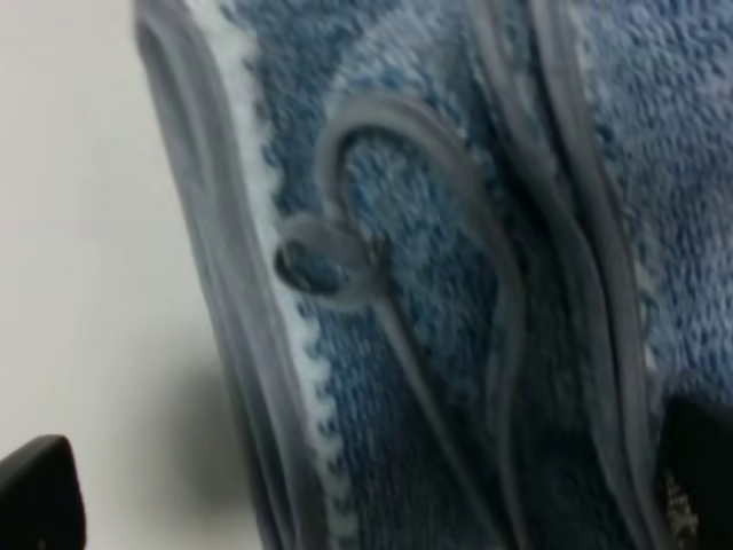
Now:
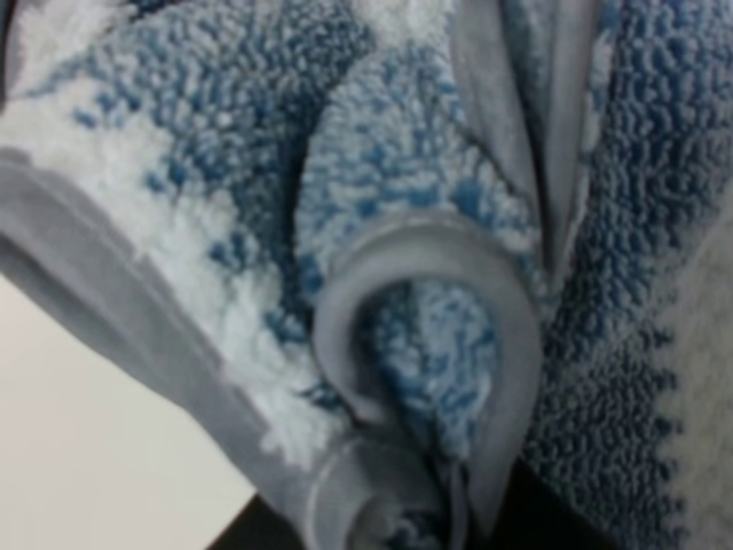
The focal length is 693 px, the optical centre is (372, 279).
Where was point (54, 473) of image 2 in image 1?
out of view
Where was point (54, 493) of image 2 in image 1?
out of view
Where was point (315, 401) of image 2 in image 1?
moved
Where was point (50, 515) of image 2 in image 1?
out of view
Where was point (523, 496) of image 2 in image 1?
on the gripper
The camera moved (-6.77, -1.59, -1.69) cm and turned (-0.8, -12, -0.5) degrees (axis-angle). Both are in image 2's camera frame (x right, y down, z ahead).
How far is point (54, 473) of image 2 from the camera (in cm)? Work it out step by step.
Same point in image 1: out of view, so can't triangulate
Depth by eye ≈ 18.7 cm
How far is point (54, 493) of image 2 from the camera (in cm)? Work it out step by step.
Same point in image 1: out of view, so can't triangulate
Depth by eye ≈ 18.7 cm
